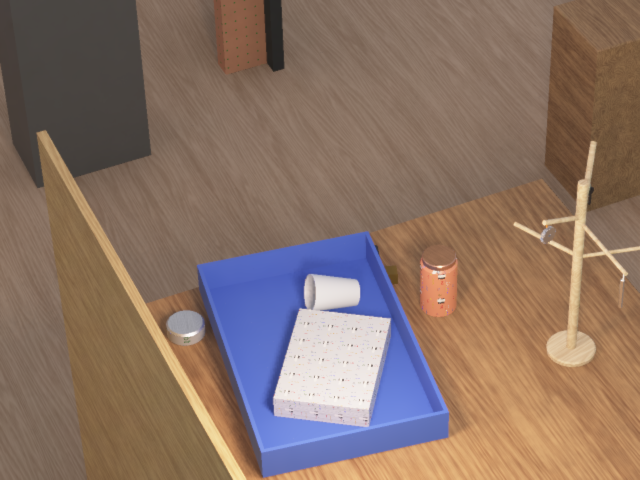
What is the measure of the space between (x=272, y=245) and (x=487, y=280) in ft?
4.472

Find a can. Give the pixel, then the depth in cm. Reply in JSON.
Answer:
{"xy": [185, 328], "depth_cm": 457.2}

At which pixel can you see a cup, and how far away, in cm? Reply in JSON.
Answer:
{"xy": [330, 292], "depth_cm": 456.1}

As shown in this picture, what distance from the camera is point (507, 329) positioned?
459.3 cm

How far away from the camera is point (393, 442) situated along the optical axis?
4311 millimetres

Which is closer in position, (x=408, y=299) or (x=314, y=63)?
(x=408, y=299)

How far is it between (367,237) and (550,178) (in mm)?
1571

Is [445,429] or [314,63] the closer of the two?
[445,429]

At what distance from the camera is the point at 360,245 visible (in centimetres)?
474.8

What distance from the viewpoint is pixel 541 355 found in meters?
4.529

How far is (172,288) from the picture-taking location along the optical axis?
584.8 centimetres

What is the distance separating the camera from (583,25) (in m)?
5.759

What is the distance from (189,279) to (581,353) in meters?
1.660

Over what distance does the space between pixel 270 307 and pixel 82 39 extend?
1573 millimetres

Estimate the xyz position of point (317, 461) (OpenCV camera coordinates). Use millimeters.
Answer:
(-5, 457, 4287)

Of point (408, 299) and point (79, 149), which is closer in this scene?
point (408, 299)

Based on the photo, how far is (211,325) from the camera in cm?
461.9

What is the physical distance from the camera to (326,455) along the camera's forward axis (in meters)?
4.282

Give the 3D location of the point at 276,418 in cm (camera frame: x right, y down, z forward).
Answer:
(-9.2, 37.8, 439.7)
